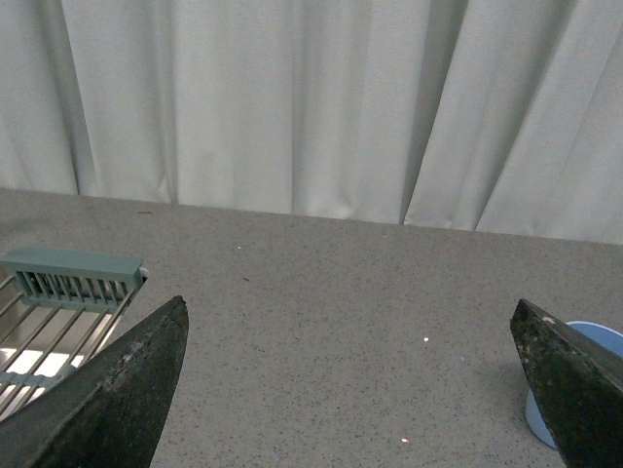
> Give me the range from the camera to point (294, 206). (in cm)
69.1 cm
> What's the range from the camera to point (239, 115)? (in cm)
59.7 cm
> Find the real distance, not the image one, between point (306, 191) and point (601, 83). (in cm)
45.3 cm
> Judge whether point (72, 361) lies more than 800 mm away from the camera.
no
